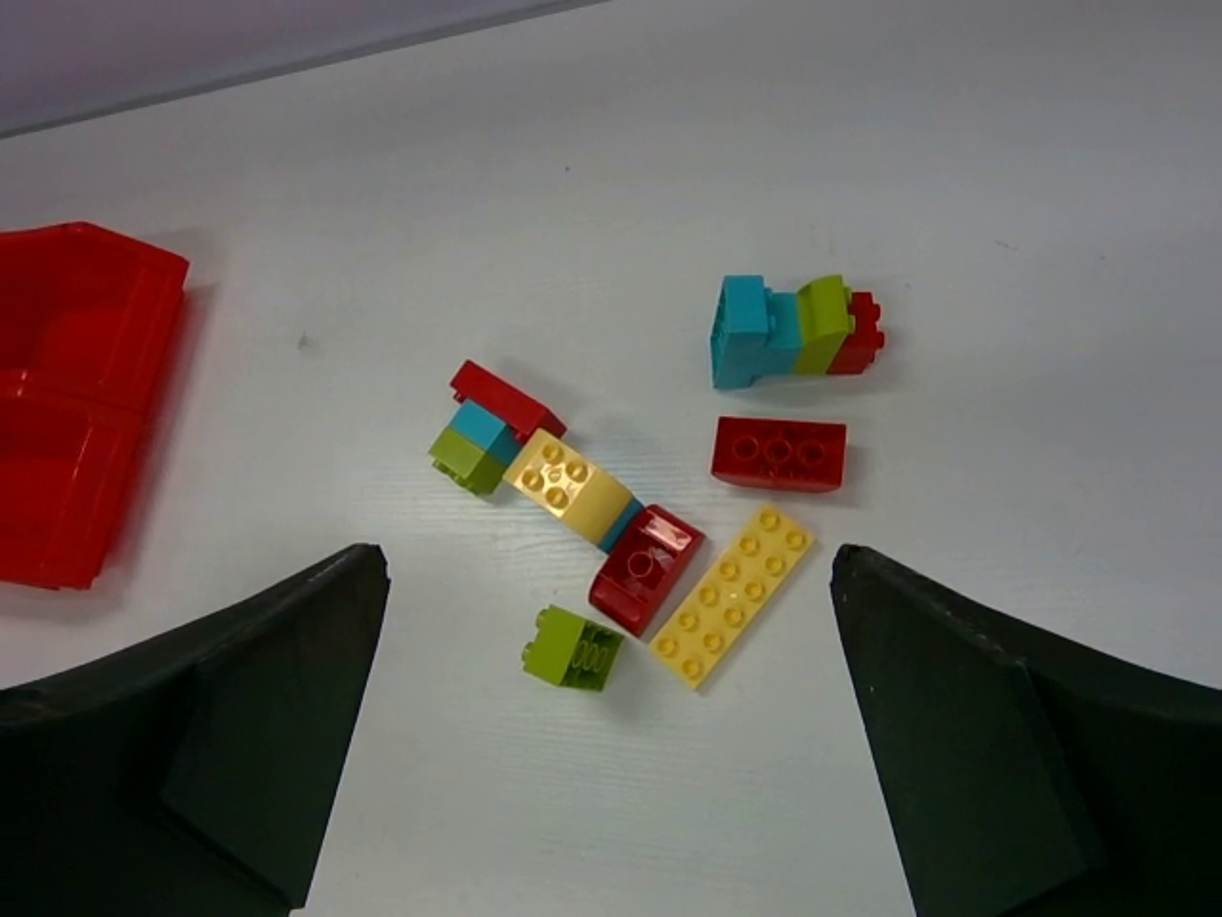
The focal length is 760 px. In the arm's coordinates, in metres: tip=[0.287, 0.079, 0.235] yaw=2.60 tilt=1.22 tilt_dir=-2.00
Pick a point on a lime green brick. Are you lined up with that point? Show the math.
Lime green brick: pixel (575, 650)
Going straight down, the gripper lands at: (750, 662)
Offset right in the image ~ -0.070 m
Offset up in the image ~ 0.002 m
Image right, in the arm's axes = (cos(yaw), sin(yaw)) = (cos(2.60), sin(2.60)) = (-0.857, 0.516)
Image up, in the arm's axes = (-sin(yaw), cos(yaw)) = (-0.516, -0.857)
Move = offset right * image right + offset up * image up = -0.070 * (-0.857, 0.516) + 0.002 * (-0.516, -0.857) = (0.059, -0.038) m
Goal = tip + move = (0.287, 0.079) + (0.059, -0.038) = (0.346, 0.041) m
Distance to move = sqrt(0.059**2 + (-0.038)**2) = 0.070 m
Lined up (within 0.02 m)? 0.070 >= 0.02, so no
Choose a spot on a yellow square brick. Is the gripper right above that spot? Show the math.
Yellow square brick: pixel (770, 545)
Going straight down, the gripper lands at: (750, 662)
Offset right in the image ~ 0.014 m
Offset up in the image ~ 0.054 m
Image right, in the arm's axes = (cos(yaw), sin(yaw)) = (cos(2.60), sin(2.60)) = (-0.857, 0.516)
Image up, in the arm's axes = (-sin(yaw), cos(yaw)) = (-0.516, -0.857)
Move = offset right * image right + offset up * image up = 0.014 * (-0.857, 0.516) + 0.054 * (-0.516, -0.857) = (-0.040, -0.039) m
Goal = tip + move = (0.287, 0.079) + (-0.040, -0.039) = (0.247, 0.040) m
Distance to move = sqrt((-0.040)**2 + (-0.039)**2) = 0.056 m
Lined up (within 0.02 m)? 0.056 >= 0.02, so no
